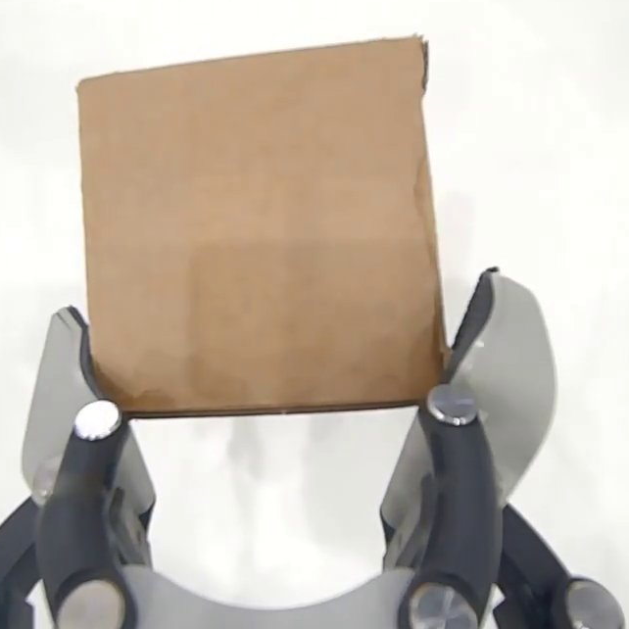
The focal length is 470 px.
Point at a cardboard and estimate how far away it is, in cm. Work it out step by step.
Pixel: (262, 249)
Opposite edges: (249, 57), (271, 411)
Size in the image = sqrt((271 - 249)^2 + (411 - 57)^2) = 355 px
Real size ≈ 8.0 cm
Depth = focal length * real size / size in the image = 470 * 8.0 / 355 = 10.6 cm
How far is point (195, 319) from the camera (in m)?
0.105
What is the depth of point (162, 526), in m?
0.215
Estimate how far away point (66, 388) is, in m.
0.099
